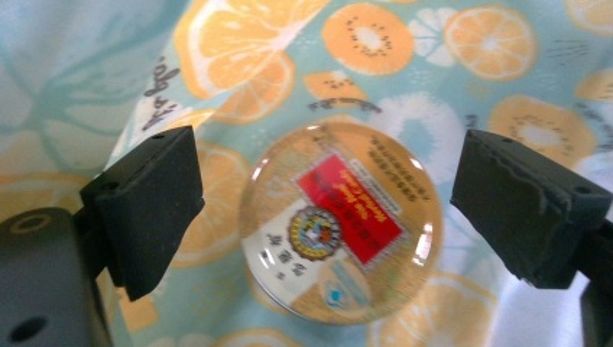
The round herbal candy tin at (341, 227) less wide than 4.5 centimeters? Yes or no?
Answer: No.
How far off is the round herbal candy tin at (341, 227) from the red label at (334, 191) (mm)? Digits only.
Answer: 13
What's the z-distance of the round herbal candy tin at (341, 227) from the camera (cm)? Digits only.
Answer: 10.5
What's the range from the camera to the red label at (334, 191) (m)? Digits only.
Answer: 0.110
